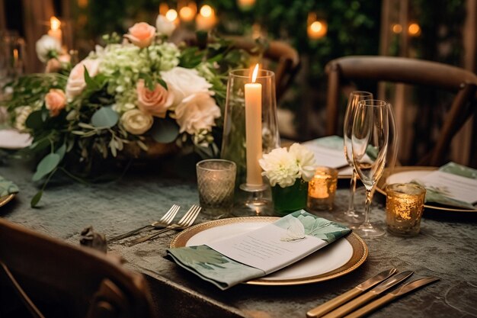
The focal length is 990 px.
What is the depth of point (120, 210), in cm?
172.6
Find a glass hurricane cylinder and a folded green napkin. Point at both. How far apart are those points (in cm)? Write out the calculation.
Glass hurricane cylinder: at (238, 119), depth ≈ 177.2 cm
Folded green napkin: at (244, 272), depth ≈ 141.0 cm
Gap in the image plane ≈ 23.3 cm
Depth gap = 177.2 − 141.0 = 36.2 cm
Distance = √(gap in the image plane² + depth gap²) = √(23.3² + 36.2²) = 43.1 cm
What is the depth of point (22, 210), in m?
1.73
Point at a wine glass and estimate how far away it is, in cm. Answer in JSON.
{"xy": [369, 154], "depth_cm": 158.3}
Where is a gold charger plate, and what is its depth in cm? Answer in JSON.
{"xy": [276, 281], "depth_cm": 140.4}
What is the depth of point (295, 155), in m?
1.67
